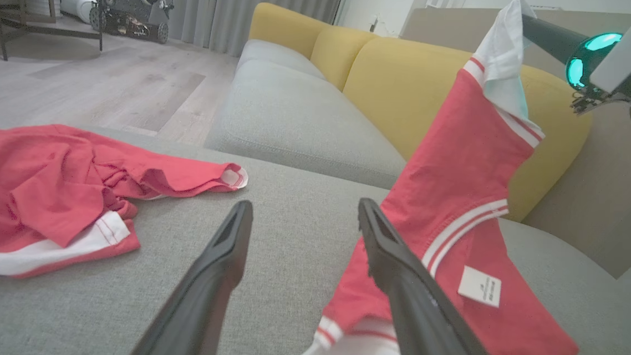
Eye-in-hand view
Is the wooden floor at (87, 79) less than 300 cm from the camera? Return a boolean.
true
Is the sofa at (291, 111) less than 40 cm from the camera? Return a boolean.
false
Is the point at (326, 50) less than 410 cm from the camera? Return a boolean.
true
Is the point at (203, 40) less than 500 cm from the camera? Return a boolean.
true
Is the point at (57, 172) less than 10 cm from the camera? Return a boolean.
false
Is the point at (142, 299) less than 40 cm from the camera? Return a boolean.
true
